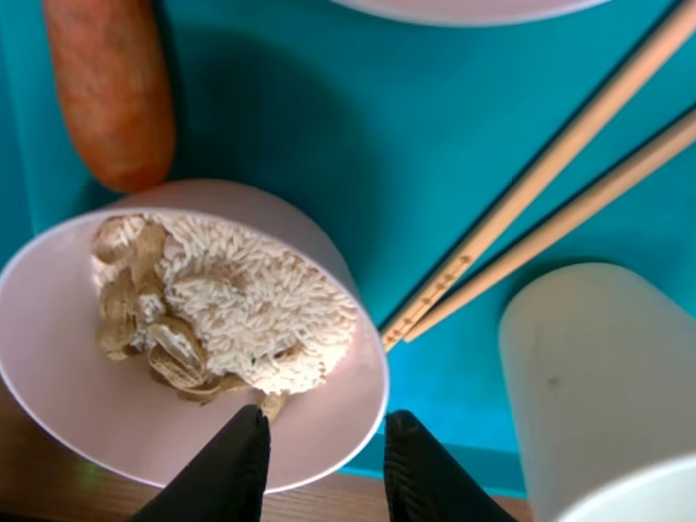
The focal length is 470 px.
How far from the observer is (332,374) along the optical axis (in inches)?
7.05

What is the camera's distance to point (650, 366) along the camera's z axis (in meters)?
0.123

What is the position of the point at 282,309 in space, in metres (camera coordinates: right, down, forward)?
(-0.022, 0.016, 0.157)

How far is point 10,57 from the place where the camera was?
0.135 m

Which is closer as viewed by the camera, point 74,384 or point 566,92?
point 566,92

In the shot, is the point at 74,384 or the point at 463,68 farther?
the point at 74,384

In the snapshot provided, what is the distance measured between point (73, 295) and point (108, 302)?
0.037 feet

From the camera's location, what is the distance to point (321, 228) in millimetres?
165

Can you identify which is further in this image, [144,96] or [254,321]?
[254,321]

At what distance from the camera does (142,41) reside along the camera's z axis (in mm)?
116

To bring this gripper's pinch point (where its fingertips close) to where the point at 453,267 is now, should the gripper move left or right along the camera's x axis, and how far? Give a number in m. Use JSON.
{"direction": "right", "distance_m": 0.042}

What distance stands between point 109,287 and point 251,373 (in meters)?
0.059

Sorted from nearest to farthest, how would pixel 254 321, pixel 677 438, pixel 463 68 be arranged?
1. pixel 677 438
2. pixel 463 68
3. pixel 254 321

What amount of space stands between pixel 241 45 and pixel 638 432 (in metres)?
0.141

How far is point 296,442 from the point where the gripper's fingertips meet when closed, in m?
0.091

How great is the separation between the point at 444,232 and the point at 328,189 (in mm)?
43

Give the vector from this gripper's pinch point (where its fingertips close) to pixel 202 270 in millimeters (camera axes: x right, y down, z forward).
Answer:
(-42, -31, 55)

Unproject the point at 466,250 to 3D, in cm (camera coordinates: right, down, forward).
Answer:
(4.1, -0.4, 16.5)

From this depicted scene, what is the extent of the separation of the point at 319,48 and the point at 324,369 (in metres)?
0.111

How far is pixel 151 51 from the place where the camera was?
0.391ft

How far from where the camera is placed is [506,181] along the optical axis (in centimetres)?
15.6

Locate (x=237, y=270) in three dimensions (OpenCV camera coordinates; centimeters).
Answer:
(-3.5, 0.3, 14.9)

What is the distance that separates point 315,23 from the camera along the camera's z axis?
131 mm

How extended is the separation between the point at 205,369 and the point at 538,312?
0.118 m

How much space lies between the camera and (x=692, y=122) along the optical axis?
14.2cm

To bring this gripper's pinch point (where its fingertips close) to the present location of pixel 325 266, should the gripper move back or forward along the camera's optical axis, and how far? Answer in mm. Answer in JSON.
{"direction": "forward", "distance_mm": 24}

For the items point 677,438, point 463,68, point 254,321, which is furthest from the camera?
point 254,321
